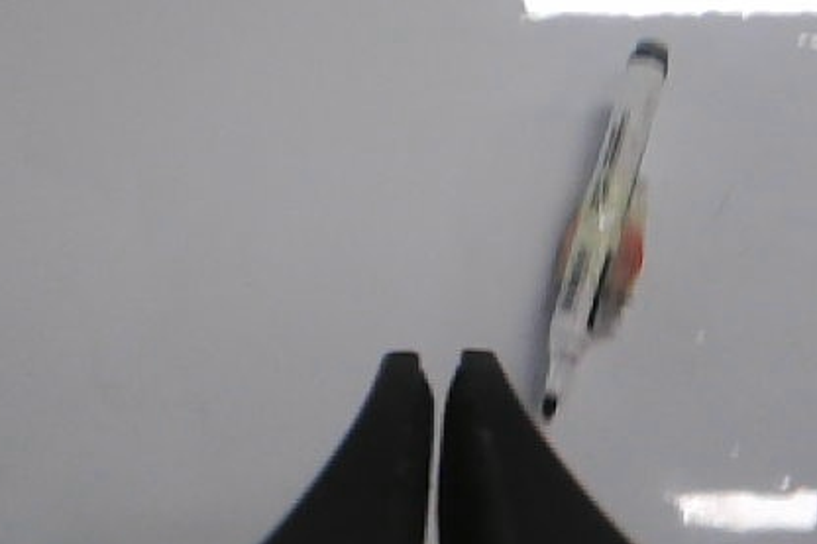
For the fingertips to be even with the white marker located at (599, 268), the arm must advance 20 centimeters.
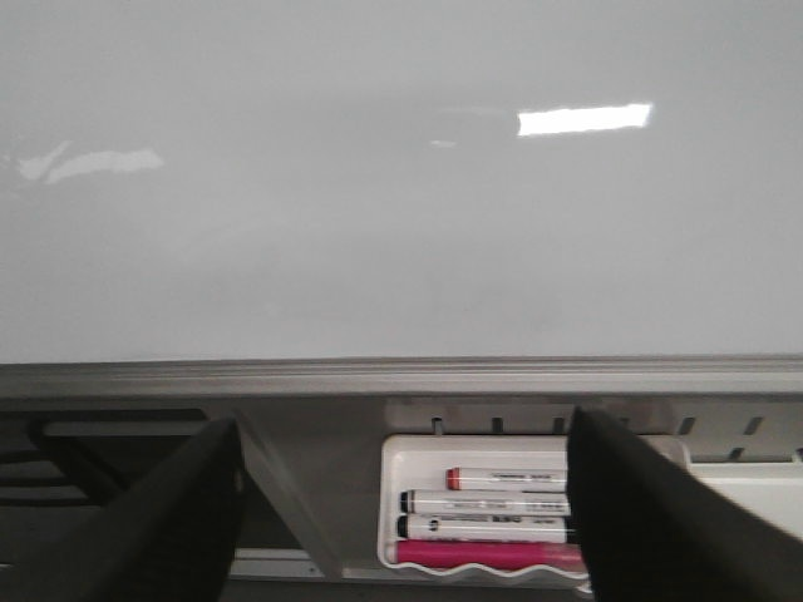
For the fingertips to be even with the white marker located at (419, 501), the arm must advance 23 centimeters.
